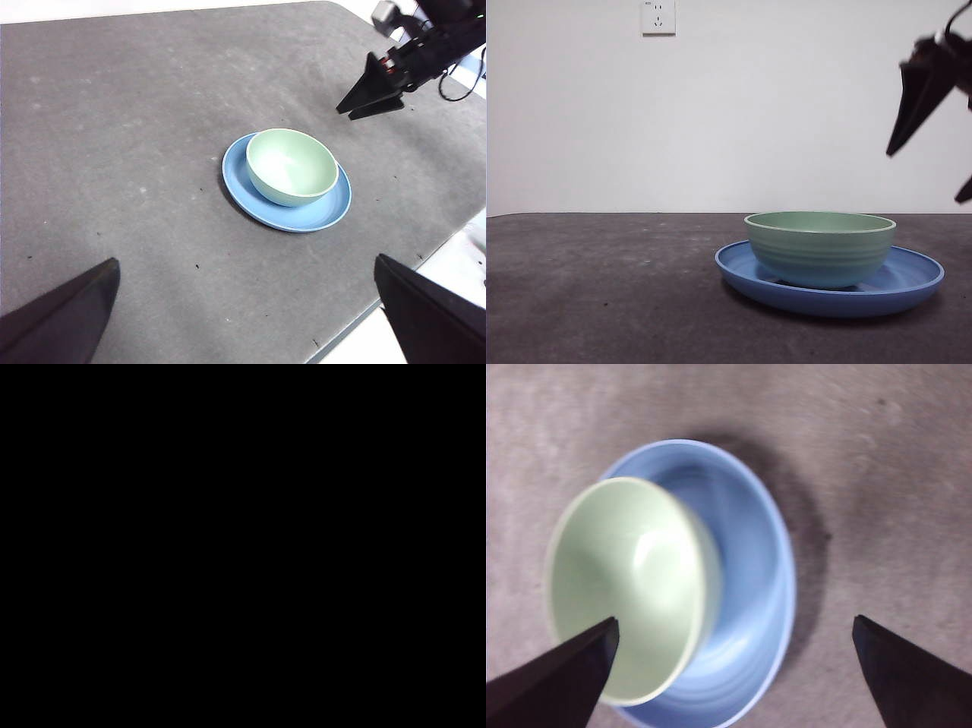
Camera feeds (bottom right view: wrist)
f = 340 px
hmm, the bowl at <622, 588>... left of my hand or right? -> Left.
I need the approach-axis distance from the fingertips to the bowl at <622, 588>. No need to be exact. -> Around 14 cm forward.
